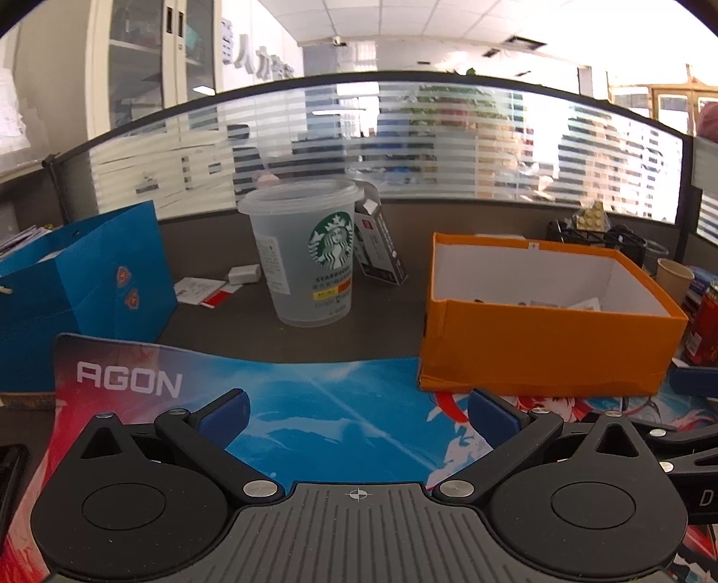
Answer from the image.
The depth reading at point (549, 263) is 41.8 centimetres.
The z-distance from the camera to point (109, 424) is 7.5 centimetres.
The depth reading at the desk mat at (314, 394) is 33.1 centimetres.
